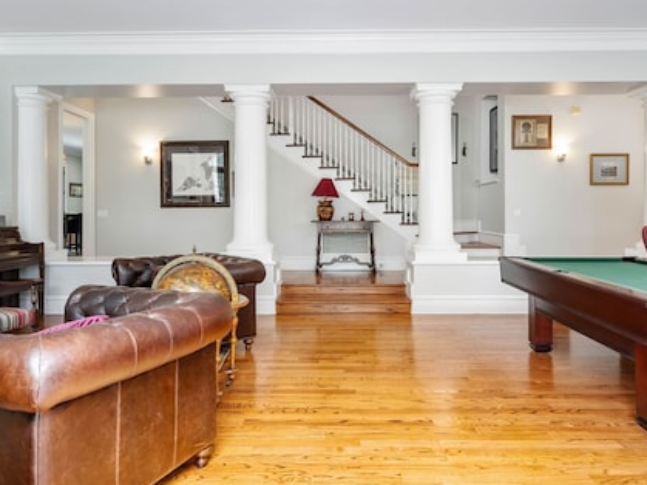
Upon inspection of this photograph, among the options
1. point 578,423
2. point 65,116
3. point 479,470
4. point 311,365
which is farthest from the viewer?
point 65,116

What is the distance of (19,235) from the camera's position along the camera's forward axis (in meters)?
6.02

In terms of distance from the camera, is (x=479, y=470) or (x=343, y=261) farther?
(x=343, y=261)

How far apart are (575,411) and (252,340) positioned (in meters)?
2.83

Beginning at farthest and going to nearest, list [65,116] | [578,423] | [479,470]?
[65,116], [578,423], [479,470]

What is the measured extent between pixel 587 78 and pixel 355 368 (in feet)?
14.1

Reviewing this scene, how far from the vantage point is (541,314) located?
466 cm

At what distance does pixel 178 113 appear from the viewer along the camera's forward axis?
351 inches

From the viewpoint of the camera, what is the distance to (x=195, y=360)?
8.45 ft

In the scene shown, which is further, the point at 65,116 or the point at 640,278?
the point at 65,116

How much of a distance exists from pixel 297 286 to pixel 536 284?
11.2 ft

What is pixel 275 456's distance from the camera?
286cm

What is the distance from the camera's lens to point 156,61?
6.07 metres

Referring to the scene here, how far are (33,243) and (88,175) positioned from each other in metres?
3.23

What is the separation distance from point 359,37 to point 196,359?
4482mm

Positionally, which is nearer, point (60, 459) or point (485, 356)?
point (60, 459)

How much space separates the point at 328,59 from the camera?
19.7 feet

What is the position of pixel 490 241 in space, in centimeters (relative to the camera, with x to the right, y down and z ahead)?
(277, -2, 881)

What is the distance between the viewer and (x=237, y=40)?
5959 millimetres

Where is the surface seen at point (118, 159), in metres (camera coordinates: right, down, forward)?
(-3.49, -1.42, 9.05)

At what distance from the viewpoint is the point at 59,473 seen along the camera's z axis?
6.28 ft

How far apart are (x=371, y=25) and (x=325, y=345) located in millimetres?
3386

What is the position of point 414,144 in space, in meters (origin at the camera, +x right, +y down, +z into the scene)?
(1.60, -1.72, 9.18)
